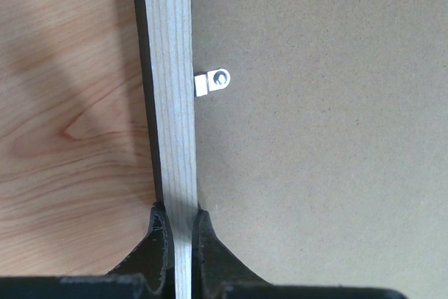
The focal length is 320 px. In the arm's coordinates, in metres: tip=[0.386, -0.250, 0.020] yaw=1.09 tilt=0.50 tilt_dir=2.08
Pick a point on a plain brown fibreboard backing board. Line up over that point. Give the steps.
Plain brown fibreboard backing board: pixel (345, 128)
Where the gripper would land: (179, 206)
Error right in the picture ≈ 0.087 m
Error up in the picture ≈ 0.034 m
Picture right, in the arm's axes = (cos(yaw), sin(yaw)) = (cos(1.09), sin(1.09)) = (0.462, 0.887)
Picture up, in the arm's axes = (-sin(yaw), cos(yaw)) = (-0.887, 0.462)
Move = error right * picture right + error up * picture up = 0.087 * (0.462, 0.887) + 0.034 * (-0.887, 0.462) = (0.010, 0.093) m
Target = tip + move = (0.386, -0.250) + (0.010, 0.093) = (0.396, -0.157) m
Length of the move = sqrt(0.010^2 + 0.093^2) = 0.094 m
Lined up already (within 0.02 m)? 0.094 >= 0.02, so no
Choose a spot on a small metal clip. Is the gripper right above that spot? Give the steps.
Small metal clip: pixel (211, 81)
Where the gripper would land: (179, 206)
Error right in the picture ≈ 0.011 m
Error up in the picture ≈ 0.060 m
Picture right, in the arm's axes = (cos(yaw), sin(yaw)) = (cos(1.09), sin(1.09)) = (0.462, 0.887)
Picture up, in the arm's axes = (-sin(yaw), cos(yaw)) = (-0.887, 0.462)
Move = error right * picture right + error up * picture up = 0.011 * (0.462, 0.887) + 0.060 * (-0.887, 0.462) = (-0.048, 0.037) m
Target = tip + move = (0.386, -0.250) + (-0.048, 0.037) = (0.338, -0.213) m
Length of the move = sqrt((-0.048)^2 + 0.037^2) = 0.061 m
Lined up (within 0.02 m)? 0.061 >= 0.02, so no
